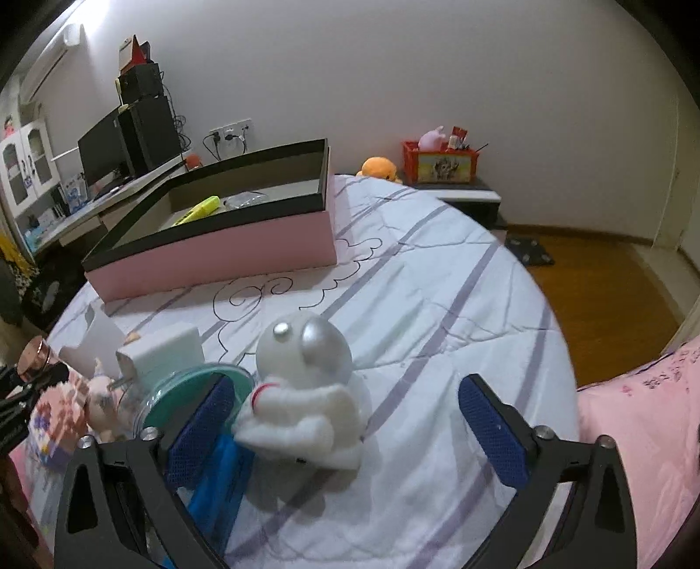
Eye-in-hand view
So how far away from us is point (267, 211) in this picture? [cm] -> 17.7
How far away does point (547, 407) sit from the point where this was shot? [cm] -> 10.0
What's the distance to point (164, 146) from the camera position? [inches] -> 37.0
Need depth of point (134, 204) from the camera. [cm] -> 79.8
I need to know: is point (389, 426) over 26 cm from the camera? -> no
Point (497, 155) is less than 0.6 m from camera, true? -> no
